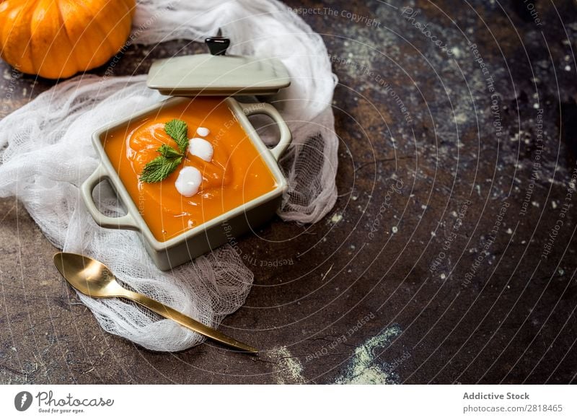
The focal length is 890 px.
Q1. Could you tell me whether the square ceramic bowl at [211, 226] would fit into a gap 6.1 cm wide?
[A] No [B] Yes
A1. [A] No

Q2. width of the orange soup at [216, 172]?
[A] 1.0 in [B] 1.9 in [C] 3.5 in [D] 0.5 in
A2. [C] 3.5 in

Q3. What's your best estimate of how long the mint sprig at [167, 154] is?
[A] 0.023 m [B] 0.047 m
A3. [B] 0.047 m

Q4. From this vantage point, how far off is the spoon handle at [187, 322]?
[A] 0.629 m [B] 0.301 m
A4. [A] 0.629 m

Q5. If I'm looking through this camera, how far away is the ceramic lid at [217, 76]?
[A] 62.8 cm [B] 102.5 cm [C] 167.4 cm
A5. [A] 62.8 cm

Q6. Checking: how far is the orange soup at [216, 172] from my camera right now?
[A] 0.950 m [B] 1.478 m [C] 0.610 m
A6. [C] 0.610 m

